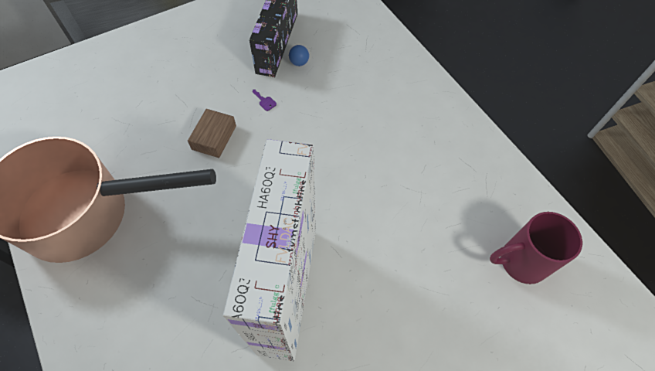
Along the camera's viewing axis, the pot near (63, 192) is 74.4cm out.
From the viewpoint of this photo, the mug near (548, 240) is 68.6cm away.
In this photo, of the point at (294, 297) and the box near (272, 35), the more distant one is the box near (272, 35).
